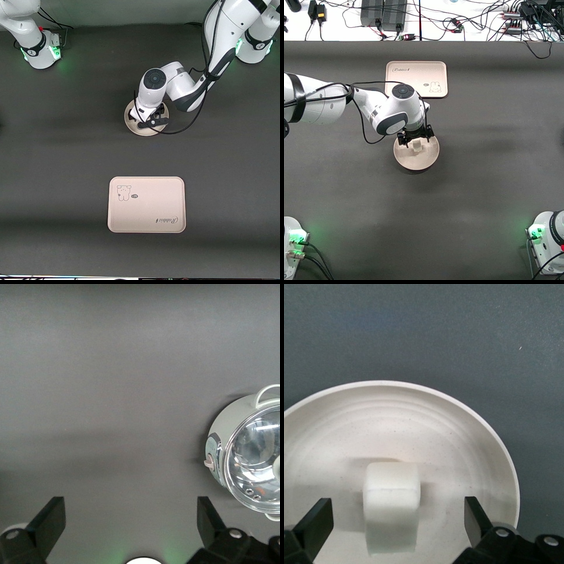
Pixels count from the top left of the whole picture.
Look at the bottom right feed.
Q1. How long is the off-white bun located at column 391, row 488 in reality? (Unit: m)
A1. 0.060 m

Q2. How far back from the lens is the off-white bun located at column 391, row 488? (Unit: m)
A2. 0.143 m

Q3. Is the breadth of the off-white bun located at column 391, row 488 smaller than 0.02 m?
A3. No

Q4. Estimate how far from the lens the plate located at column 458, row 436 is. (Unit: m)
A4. 0.169 m

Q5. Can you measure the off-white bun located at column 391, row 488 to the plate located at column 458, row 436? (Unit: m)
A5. 0.063 m

